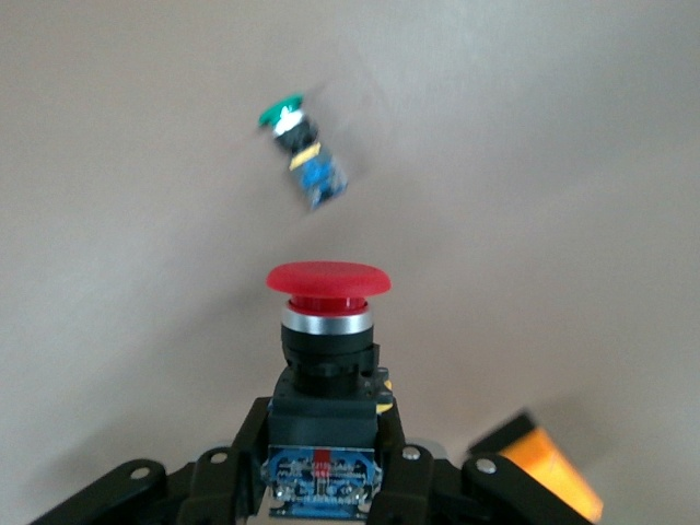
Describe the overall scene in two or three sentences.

A black gripper at the bottom of the view is by a push button with a red mushroom-shaped cap. Another push button with a green cap lies further away, and an orange and black object is partly hidden at the lower right. Everything is seen against a plain, pale grey surface.

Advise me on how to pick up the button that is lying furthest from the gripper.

Grip it gently around its body.

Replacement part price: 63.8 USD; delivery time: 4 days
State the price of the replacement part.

63.8 USD

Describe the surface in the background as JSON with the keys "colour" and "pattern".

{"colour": "pale grey", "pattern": "plain"}

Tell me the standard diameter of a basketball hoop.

18 inches (about 46 cm)

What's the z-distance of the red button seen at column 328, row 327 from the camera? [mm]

The camera is 130 millimeters from the red button seen at column 328, row 327.

